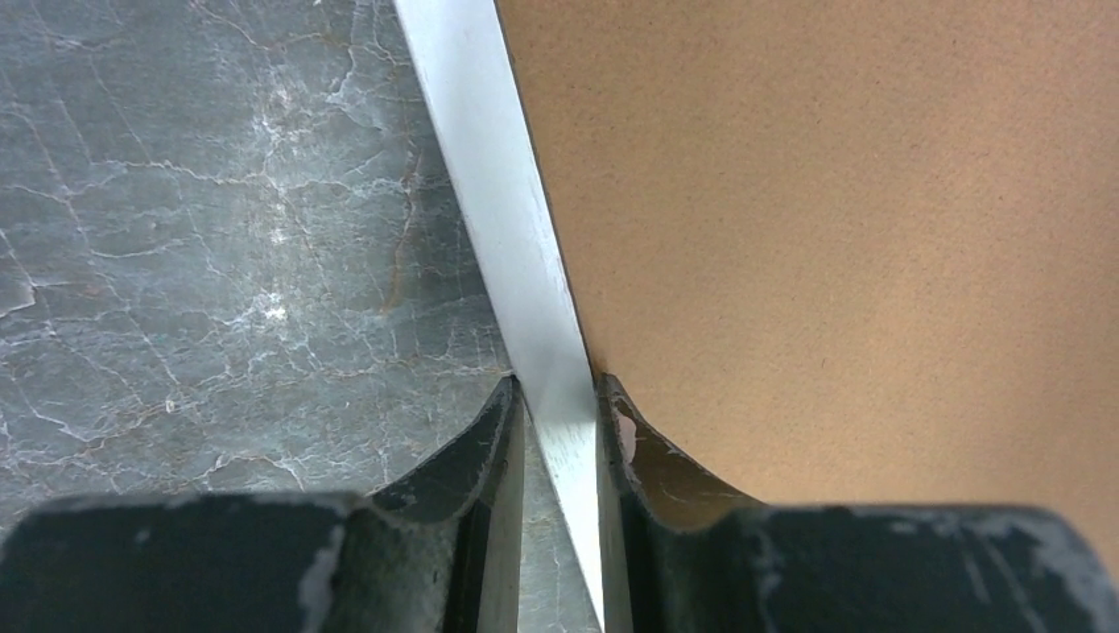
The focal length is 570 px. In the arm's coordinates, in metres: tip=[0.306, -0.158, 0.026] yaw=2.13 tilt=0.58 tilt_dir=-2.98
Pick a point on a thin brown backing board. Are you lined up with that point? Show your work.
Thin brown backing board: at (829, 165)
Spot straight below the gripper: (551, 372)
Gap right in the picture ≈ 0.074 m
Gap up in the picture ≈ 0.054 m
Picture right, in the arm's axes = (cos(yaw), sin(yaw)) = (cos(2.13), sin(2.13)) = (-0.531, 0.848)
Picture up, in the arm's axes = (-sin(yaw), cos(yaw)) = (-0.848, -0.531)
Move = gap right × picture right + gap up × picture up = 0.074 × (-0.531, 0.848) + 0.054 × (-0.848, -0.531) = (-0.085, 0.034) m
Target = tip + move = (0.306, -0.158) + (-0.085, 0.034) = (0.221, -0.124) m
Distance to move = √((-0.085)² + 0.034²) = 0.092 m
Lined up (within 0.02 m)? 0.092 ≥ 0.02, so no
